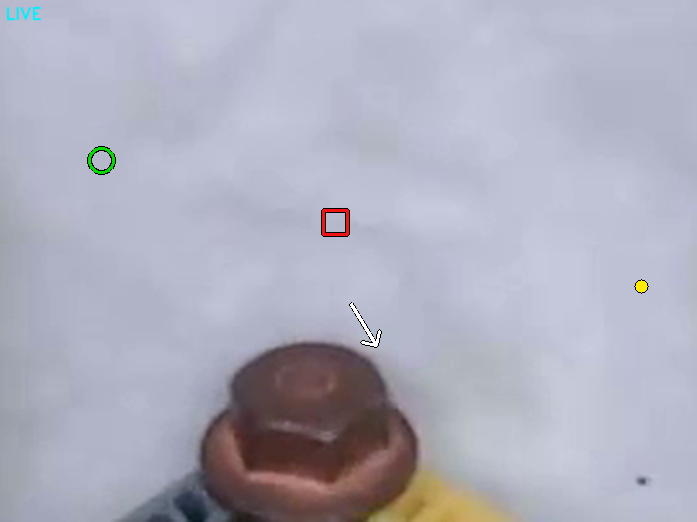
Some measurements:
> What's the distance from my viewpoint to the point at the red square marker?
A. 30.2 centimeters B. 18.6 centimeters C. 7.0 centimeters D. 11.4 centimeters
D
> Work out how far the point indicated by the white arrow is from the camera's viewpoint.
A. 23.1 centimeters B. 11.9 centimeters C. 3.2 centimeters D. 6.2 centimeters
B
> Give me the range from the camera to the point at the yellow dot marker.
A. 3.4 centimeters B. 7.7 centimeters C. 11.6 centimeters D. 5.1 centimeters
C
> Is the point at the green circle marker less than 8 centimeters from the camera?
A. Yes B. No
B
